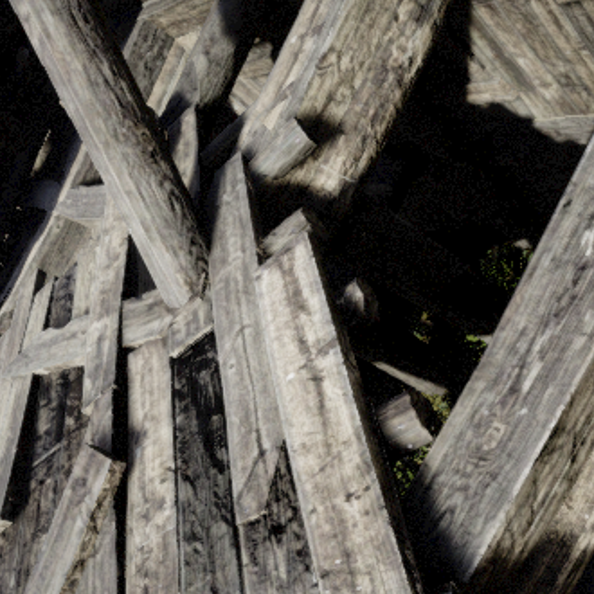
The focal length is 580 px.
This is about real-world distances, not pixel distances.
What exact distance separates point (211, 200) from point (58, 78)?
3.58 ft

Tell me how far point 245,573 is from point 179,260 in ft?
6.42

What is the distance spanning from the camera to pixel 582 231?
2.26 m

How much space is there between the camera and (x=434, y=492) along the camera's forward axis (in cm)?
209

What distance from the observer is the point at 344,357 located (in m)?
2.45

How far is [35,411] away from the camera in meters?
4.47

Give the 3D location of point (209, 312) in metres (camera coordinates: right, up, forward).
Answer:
(-0.51, -0.12, 3.43)

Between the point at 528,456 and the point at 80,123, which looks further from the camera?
the point at 80,123

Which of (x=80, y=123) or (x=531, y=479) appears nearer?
(x=531, y=479)

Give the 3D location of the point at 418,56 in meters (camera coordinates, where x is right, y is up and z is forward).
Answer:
(0.88, 1.67, 4.51)

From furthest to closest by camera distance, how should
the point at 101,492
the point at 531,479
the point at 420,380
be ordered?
the point at 420,380 → the point at 101,492 → the point at 531,479

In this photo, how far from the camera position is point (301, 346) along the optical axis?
2.62 m

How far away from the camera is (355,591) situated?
1880 millimetres

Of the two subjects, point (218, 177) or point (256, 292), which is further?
point (218, 177)

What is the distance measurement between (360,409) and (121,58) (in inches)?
107

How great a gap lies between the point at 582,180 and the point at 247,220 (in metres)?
1.89

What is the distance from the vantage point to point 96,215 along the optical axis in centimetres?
582

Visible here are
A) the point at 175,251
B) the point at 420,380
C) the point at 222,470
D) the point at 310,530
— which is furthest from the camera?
the point at 420,380

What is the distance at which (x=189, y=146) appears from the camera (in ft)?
15.7

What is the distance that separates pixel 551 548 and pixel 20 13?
399cm

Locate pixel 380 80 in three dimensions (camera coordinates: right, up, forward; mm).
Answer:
(593, 1469, 4369)

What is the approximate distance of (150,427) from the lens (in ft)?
10.7

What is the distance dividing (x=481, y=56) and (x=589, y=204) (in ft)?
13.0
